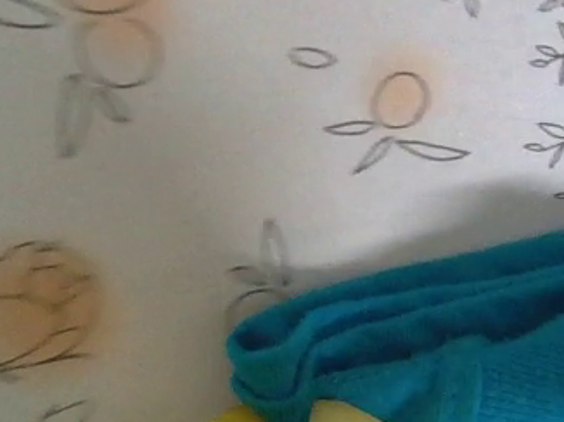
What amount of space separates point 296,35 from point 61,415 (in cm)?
6.1

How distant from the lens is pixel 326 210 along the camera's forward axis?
0.316ft

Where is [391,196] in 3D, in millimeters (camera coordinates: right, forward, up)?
(16, 99, 2)

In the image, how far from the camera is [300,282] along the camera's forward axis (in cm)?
9.8

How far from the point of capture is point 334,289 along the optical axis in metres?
0.099

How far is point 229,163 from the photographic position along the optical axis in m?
0.090

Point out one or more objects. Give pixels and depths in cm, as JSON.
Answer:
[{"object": "cloth", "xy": [537, 353], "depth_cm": 10.0}]

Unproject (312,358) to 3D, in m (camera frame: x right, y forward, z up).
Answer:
(0.004, 0.097, -0.021)

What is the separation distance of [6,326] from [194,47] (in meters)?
0.043

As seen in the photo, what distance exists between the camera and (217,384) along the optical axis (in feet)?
0.322

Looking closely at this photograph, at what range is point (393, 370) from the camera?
0.099m

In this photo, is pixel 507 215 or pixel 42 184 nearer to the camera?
pixel 42 184

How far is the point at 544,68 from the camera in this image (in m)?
0.101

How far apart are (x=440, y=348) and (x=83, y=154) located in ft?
0.192

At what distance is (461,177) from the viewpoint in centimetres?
10.1
